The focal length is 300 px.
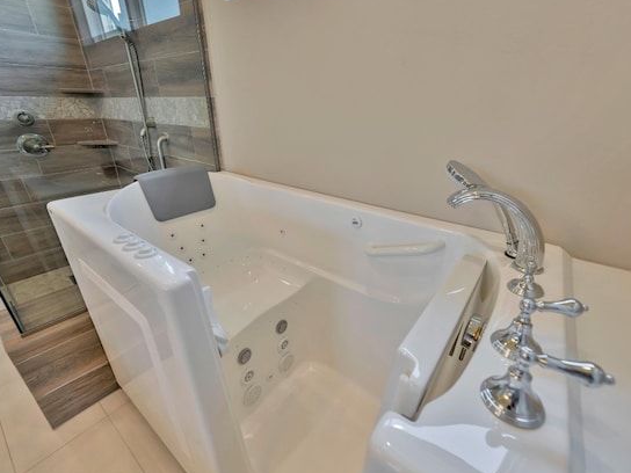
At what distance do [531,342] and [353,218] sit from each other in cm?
77

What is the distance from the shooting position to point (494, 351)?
477 millimetres

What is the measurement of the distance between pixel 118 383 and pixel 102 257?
0.82m

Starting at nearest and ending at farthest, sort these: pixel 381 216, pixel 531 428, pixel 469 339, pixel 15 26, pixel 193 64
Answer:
pixel 531 428, pixel 469 339, pixel 381 216, pixel 193 64, pixel 15 26

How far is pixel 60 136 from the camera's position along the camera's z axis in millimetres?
2079

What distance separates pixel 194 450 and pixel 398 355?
625 mm

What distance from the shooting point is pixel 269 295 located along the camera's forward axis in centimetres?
117

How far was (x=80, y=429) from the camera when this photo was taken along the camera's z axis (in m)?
1.16

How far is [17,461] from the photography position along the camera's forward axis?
107 centimetres

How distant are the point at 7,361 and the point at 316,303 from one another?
1548 millimetres

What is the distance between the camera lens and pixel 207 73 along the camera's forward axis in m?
1.51

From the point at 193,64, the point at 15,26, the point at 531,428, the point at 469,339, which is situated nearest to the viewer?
the point at 531,428

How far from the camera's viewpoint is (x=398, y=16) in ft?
2.94

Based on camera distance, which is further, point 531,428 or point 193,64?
point 193,64

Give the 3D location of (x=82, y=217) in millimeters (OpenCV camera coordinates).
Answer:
(-668, -56, 879)

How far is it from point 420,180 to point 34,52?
8.18 ft

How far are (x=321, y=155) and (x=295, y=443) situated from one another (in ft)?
3.44

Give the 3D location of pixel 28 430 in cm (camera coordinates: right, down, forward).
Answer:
(-109, 74, 117)

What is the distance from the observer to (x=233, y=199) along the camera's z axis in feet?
5.05

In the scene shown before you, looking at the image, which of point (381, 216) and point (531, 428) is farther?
point (381, 216)

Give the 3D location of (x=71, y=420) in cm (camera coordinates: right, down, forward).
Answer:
(-95, 72, 120)

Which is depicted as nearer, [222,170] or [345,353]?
[345,353]

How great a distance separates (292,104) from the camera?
4.10 ft
